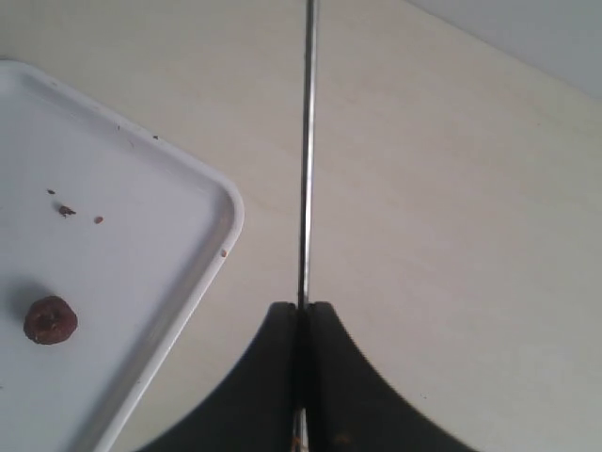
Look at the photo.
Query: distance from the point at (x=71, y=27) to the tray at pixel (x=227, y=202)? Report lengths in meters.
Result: 0.156m.
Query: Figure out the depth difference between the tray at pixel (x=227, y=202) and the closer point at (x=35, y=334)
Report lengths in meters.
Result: 0.051m.
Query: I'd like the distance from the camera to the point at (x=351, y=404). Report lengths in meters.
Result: 0.073m.
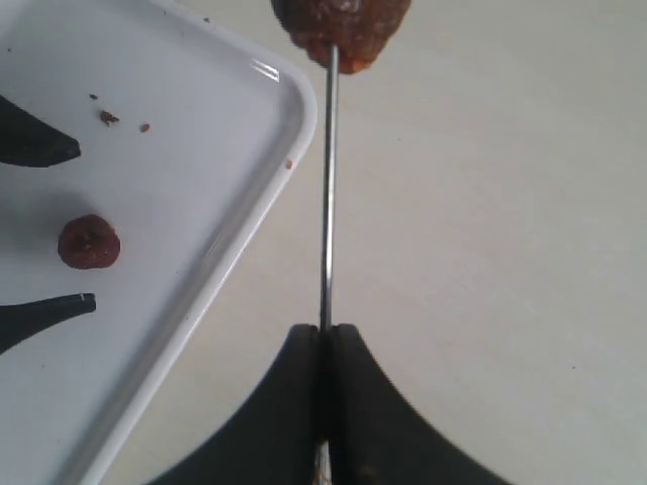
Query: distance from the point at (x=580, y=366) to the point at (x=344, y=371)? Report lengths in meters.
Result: 0.152m.
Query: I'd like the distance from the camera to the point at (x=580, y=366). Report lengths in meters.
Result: 0.202m.
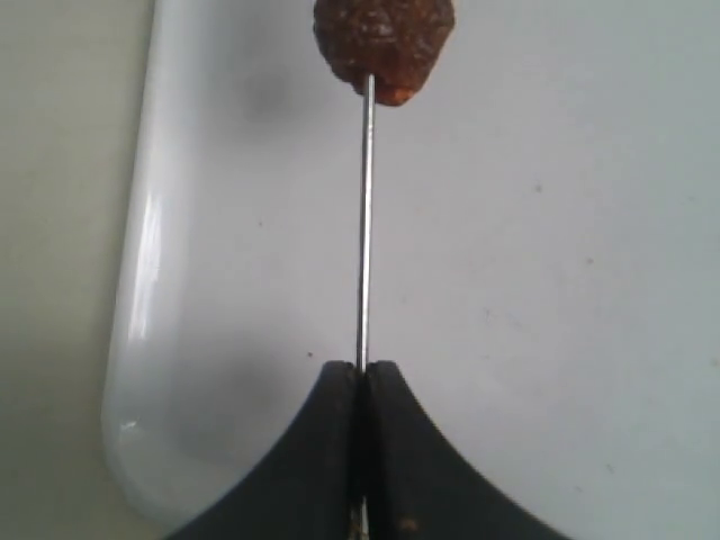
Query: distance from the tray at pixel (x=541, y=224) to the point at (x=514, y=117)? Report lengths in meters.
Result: 0.029m.
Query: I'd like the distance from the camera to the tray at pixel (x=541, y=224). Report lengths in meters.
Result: 0.137m.
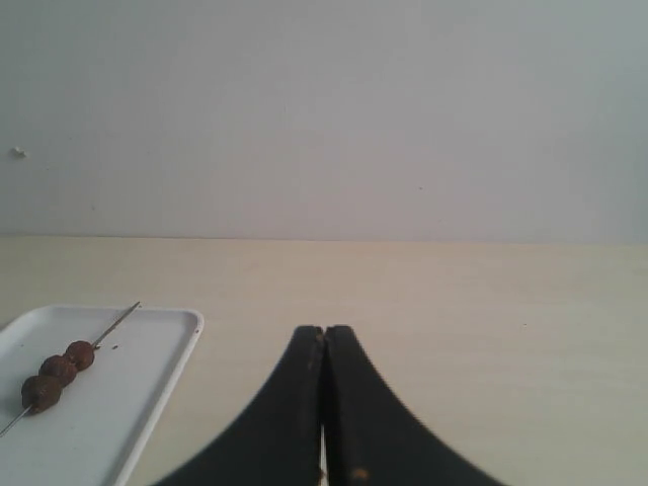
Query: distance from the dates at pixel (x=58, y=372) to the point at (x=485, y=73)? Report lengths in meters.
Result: 0.528m.
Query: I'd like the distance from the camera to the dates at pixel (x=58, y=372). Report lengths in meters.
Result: 0.413m.
